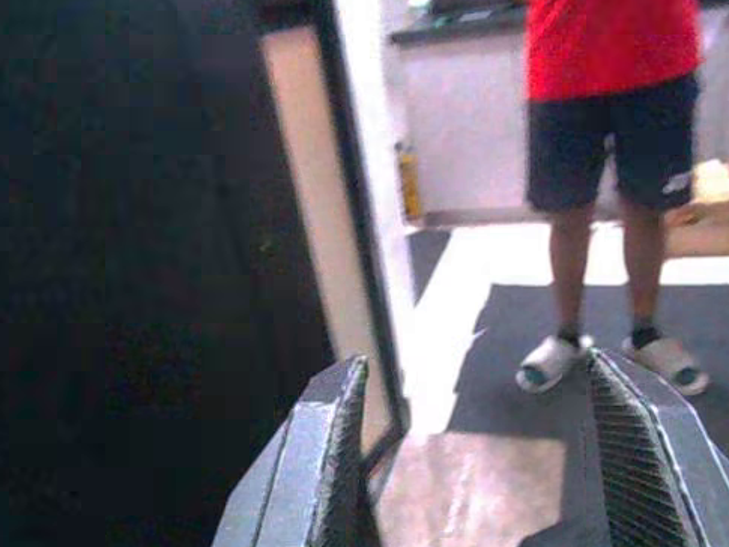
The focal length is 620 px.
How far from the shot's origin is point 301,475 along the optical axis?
7.8 centimetres

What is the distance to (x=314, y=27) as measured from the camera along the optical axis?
3.318ft

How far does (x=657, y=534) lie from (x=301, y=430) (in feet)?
0.16

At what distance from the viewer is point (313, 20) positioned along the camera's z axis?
3.310 ft

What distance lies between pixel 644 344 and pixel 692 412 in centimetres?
143.3

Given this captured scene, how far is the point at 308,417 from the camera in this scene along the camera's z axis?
89 millimetres

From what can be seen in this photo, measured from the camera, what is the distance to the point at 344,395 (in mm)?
95

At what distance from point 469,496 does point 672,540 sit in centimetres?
115.0

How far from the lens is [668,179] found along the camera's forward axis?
3.872ft

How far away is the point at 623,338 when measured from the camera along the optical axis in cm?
147.6

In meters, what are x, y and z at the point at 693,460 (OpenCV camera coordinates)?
(0.042, 0.024, 0.075)

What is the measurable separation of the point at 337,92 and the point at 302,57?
0.10 m

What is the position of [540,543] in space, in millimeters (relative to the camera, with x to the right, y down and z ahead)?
(137, 211, 460)

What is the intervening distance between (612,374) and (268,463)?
0.06m

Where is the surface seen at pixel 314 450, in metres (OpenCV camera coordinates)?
(-0.007, 0.024, 0.082)

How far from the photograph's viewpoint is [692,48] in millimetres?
1092

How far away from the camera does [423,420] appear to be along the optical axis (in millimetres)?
1351
